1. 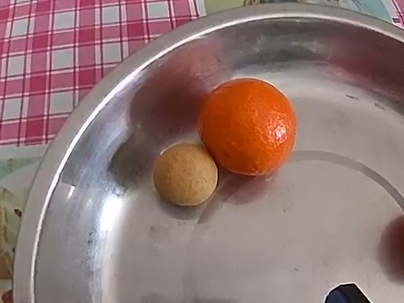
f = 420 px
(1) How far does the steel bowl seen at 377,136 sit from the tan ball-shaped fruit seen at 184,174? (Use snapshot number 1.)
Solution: 100 mm
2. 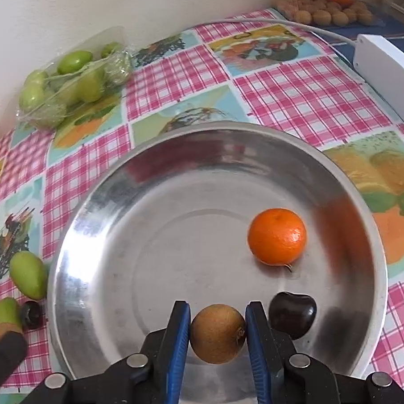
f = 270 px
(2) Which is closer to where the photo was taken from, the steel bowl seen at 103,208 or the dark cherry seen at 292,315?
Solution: the dark cherry
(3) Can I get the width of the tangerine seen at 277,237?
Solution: 37 mm
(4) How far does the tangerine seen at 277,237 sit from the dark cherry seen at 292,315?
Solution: 46 mm
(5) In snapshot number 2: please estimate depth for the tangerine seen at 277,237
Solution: 158 mm
